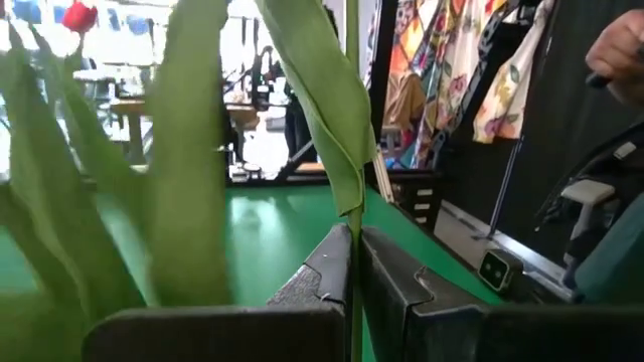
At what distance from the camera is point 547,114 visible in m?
2.103

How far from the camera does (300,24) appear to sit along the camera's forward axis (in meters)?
0.098

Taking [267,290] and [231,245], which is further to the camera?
[231,245]

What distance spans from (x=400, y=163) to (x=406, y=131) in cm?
35.0

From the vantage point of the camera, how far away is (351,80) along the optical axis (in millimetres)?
100

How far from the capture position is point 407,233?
595 mm

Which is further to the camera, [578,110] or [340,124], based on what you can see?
[578,110]

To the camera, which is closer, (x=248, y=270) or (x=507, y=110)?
(x=248, y=270)

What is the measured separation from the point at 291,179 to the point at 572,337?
0.742 meters

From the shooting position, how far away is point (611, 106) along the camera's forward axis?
1.800 meters

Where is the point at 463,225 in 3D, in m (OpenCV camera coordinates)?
(1.140, 0.343, 2.683)

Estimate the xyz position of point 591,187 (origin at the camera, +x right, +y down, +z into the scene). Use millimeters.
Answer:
(952, 12, 1154)

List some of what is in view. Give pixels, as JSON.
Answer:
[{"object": "green stem", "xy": [354, 263]}]

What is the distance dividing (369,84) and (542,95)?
1.952m

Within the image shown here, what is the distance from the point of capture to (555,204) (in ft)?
4.293

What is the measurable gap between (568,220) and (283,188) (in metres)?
1.234

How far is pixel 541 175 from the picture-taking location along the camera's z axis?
7.142 feet

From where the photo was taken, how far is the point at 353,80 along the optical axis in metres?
0.100
